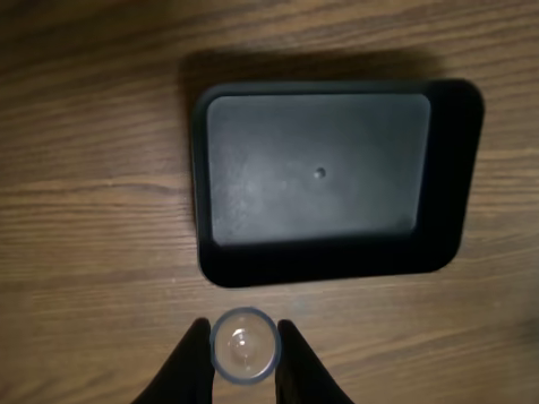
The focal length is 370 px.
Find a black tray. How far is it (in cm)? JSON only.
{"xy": [334, 160], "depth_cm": 26.9}
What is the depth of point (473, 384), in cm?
35.9
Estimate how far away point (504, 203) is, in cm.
30.1
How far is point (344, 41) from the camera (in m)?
0.247
